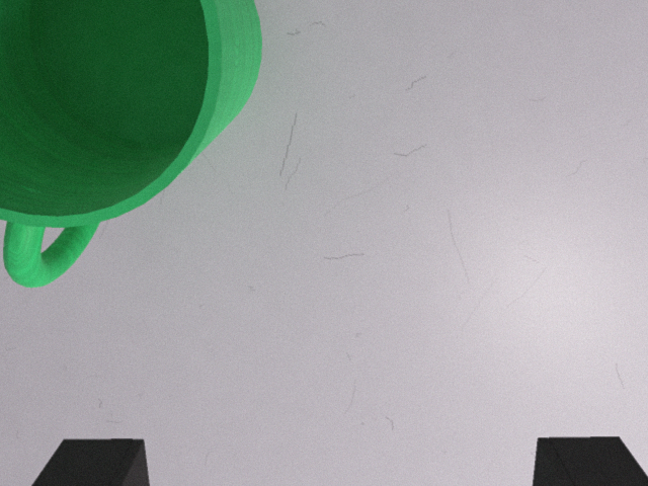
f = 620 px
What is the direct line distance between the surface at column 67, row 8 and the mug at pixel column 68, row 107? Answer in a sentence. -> As the crow flies, the surface at column 67, row 8 to the mug at pixel column 68, row 107 is 1.5 inches.
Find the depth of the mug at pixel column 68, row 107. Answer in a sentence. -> The mug at pixel column 68, row 107 is at a depth of 9.5 inches.
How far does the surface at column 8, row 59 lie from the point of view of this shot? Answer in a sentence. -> The photo places the surface at column 8, row 59 at a depth of 8.3 inches.
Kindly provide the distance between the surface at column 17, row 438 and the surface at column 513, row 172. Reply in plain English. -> Straight-line distance, the surface at column 17, row 438 to the surface at column 513, row 172: 10.5 inches.
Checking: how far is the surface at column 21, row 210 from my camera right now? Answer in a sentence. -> In camera coordinates, the surface at column 21, row 210 has a depth of 6.1 inches.
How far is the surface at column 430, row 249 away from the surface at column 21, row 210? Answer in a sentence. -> The vector from the surface at column 430, row 249 to the surface at column 21, row 210 has a length of 6.8 inches.
